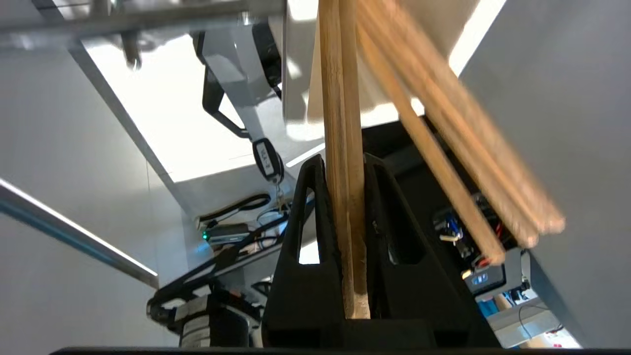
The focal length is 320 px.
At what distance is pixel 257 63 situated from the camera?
1.756 feet

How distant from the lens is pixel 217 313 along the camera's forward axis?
39.9cm

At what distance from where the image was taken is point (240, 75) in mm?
543

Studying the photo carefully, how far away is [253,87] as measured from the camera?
22.45 inches

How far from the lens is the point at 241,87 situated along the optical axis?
1.844 feet

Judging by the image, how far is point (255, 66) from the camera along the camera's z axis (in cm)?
53.9

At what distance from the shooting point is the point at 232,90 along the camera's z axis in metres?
0.562

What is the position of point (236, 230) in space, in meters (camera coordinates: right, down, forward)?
(-0.411, 0.252, 1.677)

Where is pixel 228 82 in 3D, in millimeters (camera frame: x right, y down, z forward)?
(-147, -171, 546)

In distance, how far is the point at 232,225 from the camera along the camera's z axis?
1.648m

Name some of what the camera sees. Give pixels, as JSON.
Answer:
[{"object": "thin light-wood chopsticks", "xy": [345, 197]}]
